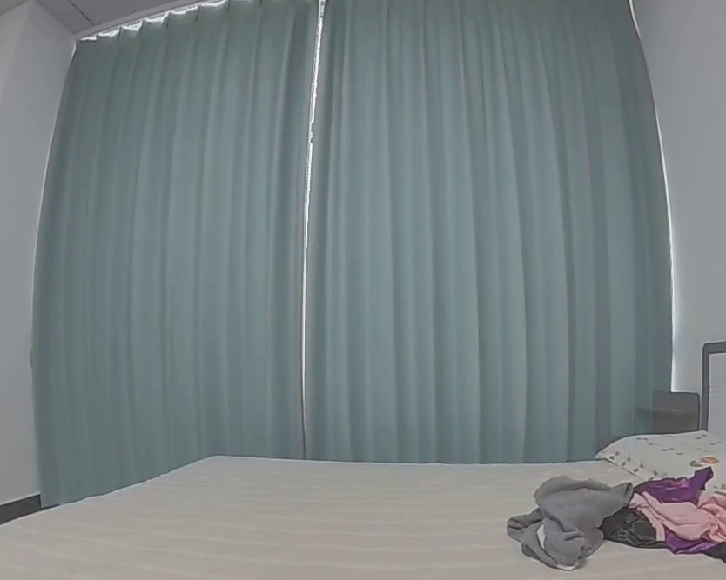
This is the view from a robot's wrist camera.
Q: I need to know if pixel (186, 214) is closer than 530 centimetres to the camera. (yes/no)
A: yes
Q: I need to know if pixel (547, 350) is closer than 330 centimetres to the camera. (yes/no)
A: yes
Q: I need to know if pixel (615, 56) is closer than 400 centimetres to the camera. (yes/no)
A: yes
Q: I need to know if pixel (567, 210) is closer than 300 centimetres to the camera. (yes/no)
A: yes
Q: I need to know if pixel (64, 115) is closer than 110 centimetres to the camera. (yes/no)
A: no
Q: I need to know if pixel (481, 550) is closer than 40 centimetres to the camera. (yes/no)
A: no
